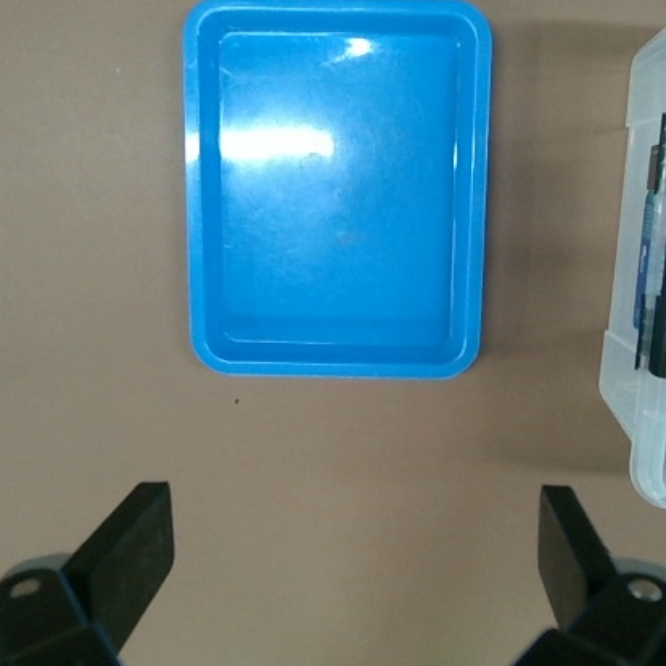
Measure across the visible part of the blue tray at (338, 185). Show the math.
True size ≈ 26.4 cm
Edge pixels: (187, 183), (486, 189)
Size in pixels = √((486 - 187)² + (189 - 183)²) = 299 px
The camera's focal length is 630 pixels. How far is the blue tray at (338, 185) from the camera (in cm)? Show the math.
Distance = focal length · true size / size in pixels = 630 · 26.4 / 299 = 55.6 cm
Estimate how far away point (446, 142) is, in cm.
56.9
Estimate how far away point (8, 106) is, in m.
0.56
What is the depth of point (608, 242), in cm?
58.7
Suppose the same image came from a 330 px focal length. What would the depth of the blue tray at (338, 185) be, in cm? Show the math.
Distance = focal length · true size / size in pixels = 330 · 26.4 / 299 = 29.1 cm
